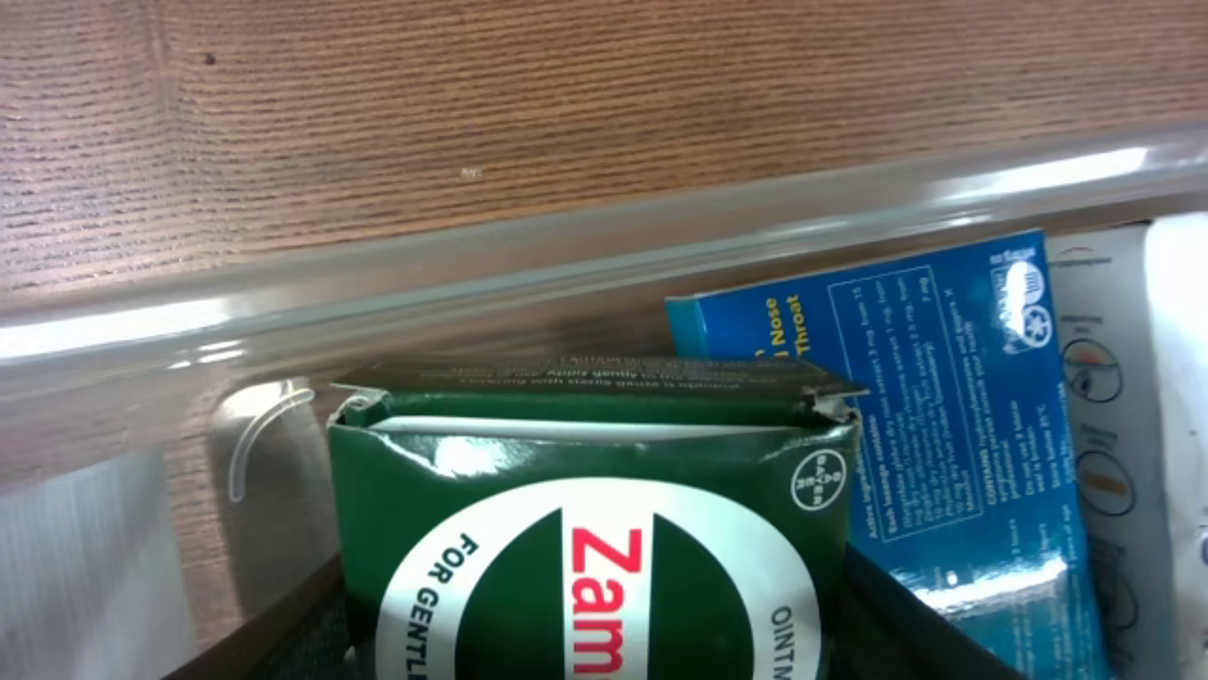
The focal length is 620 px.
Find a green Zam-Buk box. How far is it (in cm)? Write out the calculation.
Position in the image: (593, 501)
Opposite edges: (340, 518), (844, 518)
Size in the image = 844 − 340 = 504 px
True size ≈ 5.6 cm
Depth = focal length × true size / size in the image = 620 × 5.6 / 504 = 6.9 cm
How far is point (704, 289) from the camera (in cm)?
15.7
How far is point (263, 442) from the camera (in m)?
0.14
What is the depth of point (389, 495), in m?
0.07
